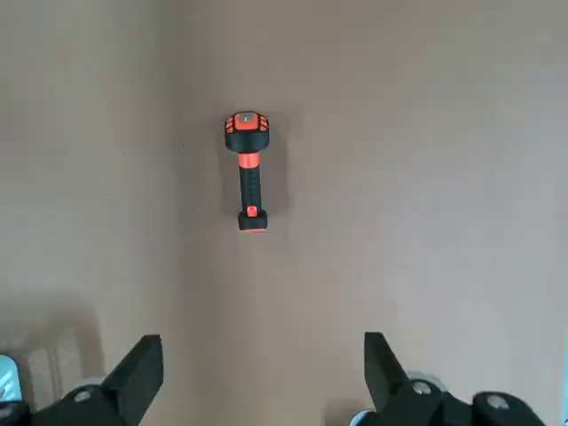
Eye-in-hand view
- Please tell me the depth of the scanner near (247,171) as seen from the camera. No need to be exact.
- Looks like 53 cm.
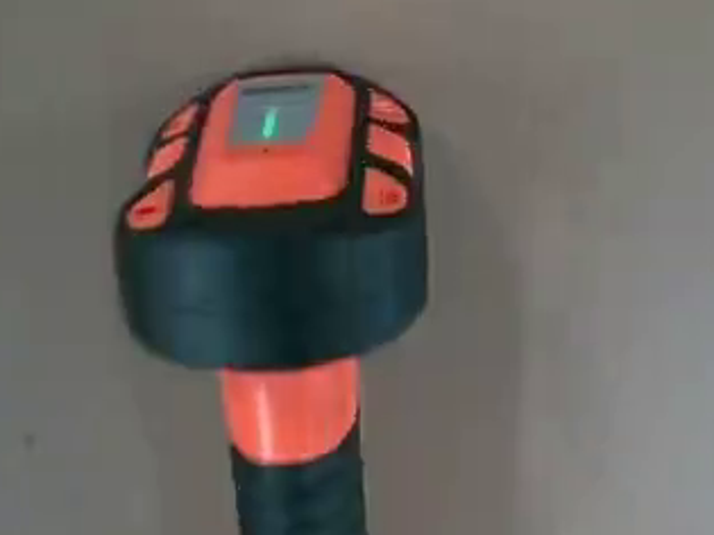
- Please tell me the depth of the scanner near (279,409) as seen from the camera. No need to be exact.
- Looks like 18 cm.
